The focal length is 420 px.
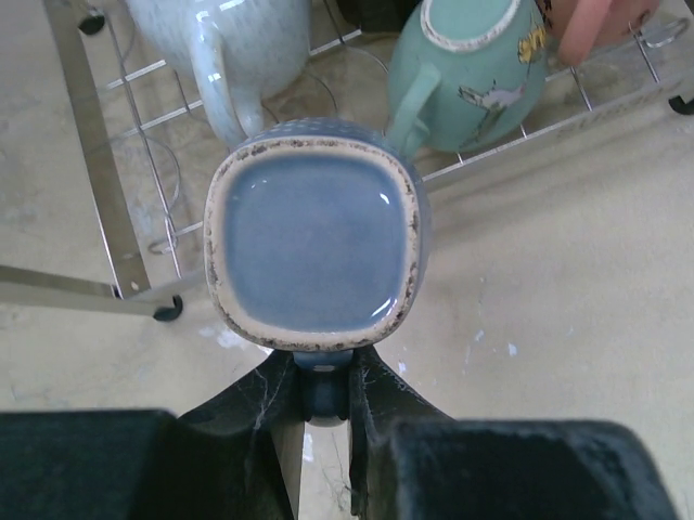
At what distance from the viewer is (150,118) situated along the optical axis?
1.121 feet

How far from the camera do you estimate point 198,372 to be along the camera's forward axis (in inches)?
11.92

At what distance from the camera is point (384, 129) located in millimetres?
304

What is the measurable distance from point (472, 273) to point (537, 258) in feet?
0.140

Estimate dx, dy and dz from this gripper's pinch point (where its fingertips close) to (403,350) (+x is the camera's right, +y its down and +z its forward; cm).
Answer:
(4.2, 3.3, 13.2)

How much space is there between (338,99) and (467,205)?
125mm

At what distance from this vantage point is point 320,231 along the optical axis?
0.084 metres

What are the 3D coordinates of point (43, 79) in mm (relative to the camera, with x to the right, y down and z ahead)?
(-272, -162, 368)

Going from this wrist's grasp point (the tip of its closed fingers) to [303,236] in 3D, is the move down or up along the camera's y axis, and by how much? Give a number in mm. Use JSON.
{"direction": "up", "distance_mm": 30}

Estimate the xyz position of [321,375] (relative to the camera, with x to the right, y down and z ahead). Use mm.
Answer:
(-8, 29, 108)

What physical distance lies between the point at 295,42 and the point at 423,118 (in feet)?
0.278

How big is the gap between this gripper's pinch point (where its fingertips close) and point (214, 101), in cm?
14.0

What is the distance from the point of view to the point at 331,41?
0.310m

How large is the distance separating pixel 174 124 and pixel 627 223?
0.338 metres

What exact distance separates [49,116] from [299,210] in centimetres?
39.2

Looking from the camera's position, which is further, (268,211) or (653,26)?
(653,26)

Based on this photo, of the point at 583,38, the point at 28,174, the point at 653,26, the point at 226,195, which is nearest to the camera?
the point at 226,195

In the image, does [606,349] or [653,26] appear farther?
[653,26]

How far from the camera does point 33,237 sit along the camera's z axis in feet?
1.131

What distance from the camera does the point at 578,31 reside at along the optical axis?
19.5 cm

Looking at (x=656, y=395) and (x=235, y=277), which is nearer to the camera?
(x=235, y=277)

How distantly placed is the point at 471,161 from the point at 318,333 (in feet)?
0.552

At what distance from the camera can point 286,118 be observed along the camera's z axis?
31.9cm

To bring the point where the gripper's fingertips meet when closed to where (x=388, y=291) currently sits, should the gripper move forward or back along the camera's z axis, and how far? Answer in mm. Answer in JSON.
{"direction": "back", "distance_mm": 63}

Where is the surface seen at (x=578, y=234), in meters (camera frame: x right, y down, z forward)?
(0.147, -0.019, 0.272)

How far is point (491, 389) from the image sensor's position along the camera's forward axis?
26.7cm

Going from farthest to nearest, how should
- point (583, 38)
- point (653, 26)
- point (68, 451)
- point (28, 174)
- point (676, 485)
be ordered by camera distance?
1. point (28, 174)
2. point (653, 26)
3. point (676, 485)
4. point (583, 38)
5. point (68, 451)
